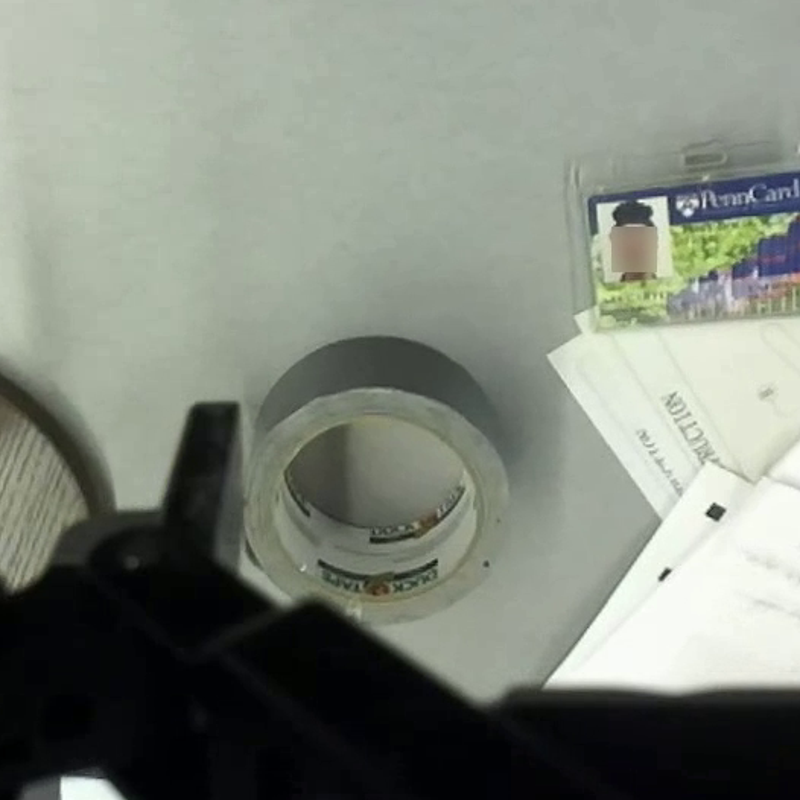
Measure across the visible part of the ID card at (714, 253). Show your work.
True size ≈ 5.4 cm
Edges: (709, 181), (719, 319)
Size in the image = sqrt((719 - 709)^2 + (319 - 181)^2) = 138 px
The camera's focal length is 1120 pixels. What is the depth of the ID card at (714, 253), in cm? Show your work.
Depth = focal length * true size / size in the image = 1120 * 5.4 / 138 = 43.8 cm
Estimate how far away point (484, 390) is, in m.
0.458
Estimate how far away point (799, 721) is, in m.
0.093
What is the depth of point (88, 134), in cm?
42.8
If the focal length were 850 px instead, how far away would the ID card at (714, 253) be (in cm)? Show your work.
Depth = focal length * true size / size in the image = 850 * 5.4 / 138 = 33.3 cm
